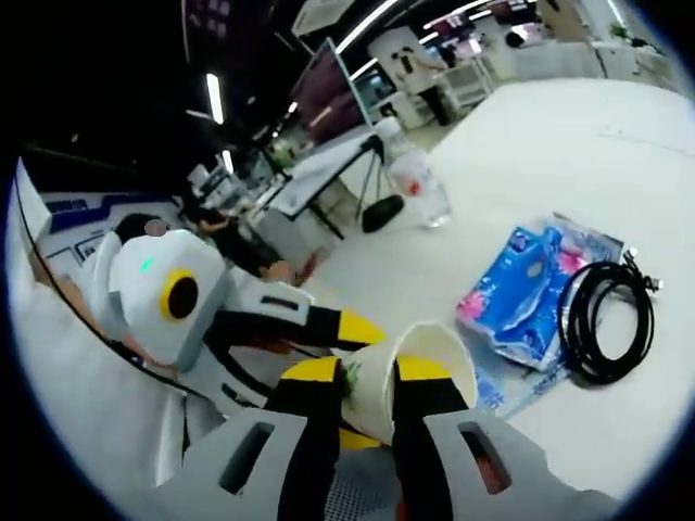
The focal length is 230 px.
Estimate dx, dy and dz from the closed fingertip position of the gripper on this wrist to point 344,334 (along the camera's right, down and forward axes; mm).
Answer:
(-20, -5, 10)

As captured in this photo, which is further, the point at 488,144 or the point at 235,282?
the point at 488,144

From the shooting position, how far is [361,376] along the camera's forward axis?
89 millimetres

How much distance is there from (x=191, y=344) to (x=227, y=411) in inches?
1.73

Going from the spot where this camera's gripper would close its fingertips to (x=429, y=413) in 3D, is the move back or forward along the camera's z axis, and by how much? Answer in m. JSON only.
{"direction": "back", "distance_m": 0.071}

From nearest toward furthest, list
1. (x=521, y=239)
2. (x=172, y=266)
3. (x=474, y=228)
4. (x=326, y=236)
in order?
(x=172, y=266)
(x=521, y=239)
(x=474, y=228)
(x=326, y=236)

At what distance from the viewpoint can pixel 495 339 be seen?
142 mm

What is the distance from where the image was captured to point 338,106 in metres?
0.453

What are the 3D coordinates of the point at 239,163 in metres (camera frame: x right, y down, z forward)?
(-2.206, -1.700, 3.640)

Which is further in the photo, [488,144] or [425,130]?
[425,130]

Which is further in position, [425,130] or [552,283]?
[425,130]

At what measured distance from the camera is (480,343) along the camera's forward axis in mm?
172

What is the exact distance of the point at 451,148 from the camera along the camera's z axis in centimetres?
51.7

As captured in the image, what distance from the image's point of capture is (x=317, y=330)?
0.138m

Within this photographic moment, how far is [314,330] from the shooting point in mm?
138

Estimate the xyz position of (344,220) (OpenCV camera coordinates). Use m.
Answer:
(-0.133, -0.340, 2.298)

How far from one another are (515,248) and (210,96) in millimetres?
4039

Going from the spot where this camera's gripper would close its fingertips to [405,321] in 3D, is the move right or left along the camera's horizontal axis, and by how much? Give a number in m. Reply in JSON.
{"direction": "right", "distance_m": 0.044}

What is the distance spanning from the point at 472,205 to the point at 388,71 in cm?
435.8

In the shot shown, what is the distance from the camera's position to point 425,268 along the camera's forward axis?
0.299 metres

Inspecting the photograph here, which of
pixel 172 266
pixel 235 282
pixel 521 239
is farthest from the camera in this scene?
pixel 521 239

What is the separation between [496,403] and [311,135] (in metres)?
0.788

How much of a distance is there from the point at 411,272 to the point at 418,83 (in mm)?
3241

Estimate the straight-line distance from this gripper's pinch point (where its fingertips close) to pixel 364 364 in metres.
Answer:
0.036

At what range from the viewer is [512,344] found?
13.6 cm

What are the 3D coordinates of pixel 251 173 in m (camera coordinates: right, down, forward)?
(-1.966, -1.505, 3.739)

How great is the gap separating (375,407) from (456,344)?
0.177ft
